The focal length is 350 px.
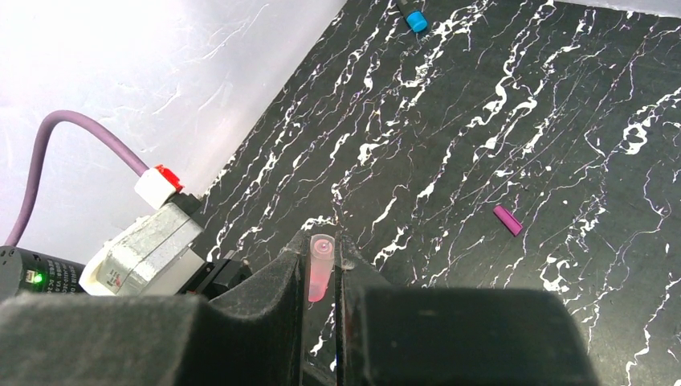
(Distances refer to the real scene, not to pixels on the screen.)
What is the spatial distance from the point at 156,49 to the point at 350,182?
37.7cm

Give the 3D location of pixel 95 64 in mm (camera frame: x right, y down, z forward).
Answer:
(-361, -193, 506)

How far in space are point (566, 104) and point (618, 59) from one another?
0.09m

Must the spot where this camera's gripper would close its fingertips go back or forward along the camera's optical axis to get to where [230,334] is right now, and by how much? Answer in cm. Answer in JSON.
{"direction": "back", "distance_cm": 10.3}

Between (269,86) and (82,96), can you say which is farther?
(269,86)

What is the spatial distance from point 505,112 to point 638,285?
10.28 inches

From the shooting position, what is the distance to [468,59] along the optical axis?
0.55 m

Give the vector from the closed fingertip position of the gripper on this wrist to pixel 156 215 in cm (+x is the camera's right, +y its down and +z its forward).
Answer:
(-8.4, -0.8, 2.4)

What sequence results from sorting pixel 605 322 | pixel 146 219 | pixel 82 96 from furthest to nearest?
pixel 82 96, pixel 605 322, pixel 146 219

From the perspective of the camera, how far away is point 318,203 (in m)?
0.57

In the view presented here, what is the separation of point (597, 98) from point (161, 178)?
20.36 inches

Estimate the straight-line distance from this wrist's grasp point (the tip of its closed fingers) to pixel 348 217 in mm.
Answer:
388

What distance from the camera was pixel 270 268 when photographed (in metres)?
0.10

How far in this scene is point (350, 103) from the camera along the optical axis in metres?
0.62

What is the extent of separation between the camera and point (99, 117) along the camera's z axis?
1.775ft

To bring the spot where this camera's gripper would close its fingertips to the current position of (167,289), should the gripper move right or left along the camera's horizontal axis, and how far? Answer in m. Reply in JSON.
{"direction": "left", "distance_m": 0.091}

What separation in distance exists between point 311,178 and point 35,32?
417mm

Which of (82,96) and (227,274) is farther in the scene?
(82,96)

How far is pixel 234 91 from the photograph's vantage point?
682 millimetres

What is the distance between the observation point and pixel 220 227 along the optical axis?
63.9 cm

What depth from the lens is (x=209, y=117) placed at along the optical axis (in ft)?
2.20

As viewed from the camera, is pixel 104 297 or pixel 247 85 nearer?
pixel 104 297

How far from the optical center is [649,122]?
0.41 m

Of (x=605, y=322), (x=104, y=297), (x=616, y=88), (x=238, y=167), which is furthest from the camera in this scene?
(x=238, y=167)

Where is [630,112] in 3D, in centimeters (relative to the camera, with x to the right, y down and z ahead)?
(35.9, -10.4, 42.6)

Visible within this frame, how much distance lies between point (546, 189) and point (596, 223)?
0.213 ft

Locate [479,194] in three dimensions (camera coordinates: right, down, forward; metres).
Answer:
(0.185, -0.003, 0.467)
